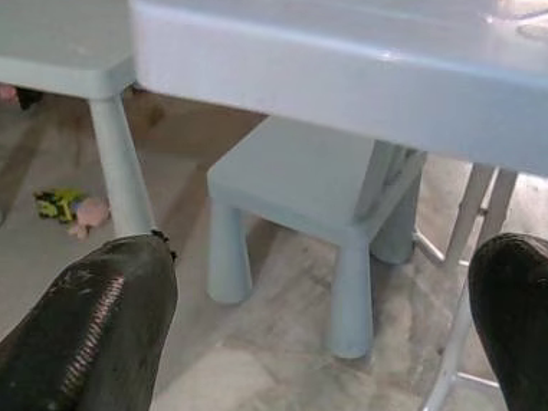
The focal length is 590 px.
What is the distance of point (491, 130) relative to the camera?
0.776 feet

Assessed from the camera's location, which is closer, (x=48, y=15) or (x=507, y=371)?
(x=507, y=371)

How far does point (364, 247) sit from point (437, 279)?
1.003 feet

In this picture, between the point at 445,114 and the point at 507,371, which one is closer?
the point at 507,371

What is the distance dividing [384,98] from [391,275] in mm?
884

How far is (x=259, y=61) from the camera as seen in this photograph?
10.35 inches

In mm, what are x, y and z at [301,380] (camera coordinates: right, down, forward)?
(44, 282, 938)

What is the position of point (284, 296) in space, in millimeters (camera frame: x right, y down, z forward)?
(19, 166, 1065)

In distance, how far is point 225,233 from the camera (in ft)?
3.17

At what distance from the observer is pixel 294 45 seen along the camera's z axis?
0.25m

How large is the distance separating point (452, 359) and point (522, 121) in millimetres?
610

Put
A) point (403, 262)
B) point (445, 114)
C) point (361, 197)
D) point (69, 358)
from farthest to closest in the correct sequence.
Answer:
point (403, 262), point (361, 197), point (445, 114), point (69, 358)

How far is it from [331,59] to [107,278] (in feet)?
0.63

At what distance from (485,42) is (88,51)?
739mm

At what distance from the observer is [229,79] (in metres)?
0.27

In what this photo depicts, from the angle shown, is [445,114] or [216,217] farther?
[216,217]

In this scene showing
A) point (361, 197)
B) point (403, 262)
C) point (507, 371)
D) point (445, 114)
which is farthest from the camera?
point (403, 262)

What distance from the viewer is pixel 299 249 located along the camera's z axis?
45.34 inches

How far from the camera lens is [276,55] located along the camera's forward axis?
0.26 metres

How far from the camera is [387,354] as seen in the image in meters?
0.97

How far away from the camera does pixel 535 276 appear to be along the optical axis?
0.264 feet

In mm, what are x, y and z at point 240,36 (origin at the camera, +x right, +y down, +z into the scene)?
(-14, -74, 261)

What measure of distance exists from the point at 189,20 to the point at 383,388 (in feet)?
2.57
